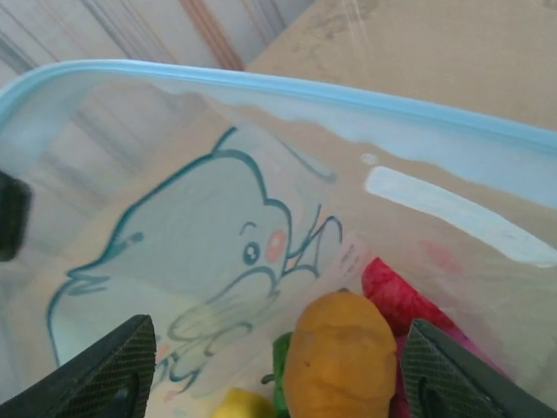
What's the distance to the spot at pixel x=39, y=186 from the camera position (meters)?

0.538

Give me the direct distance from the spot at pixel x=349, y=74 to the spot at pixel x=292, y=268. Use meters.

0.261

Report the point-to-point distance between the spot at pixel x=59, y=211 and the spot at pixel x=88, y=237. Use meters.

0.076

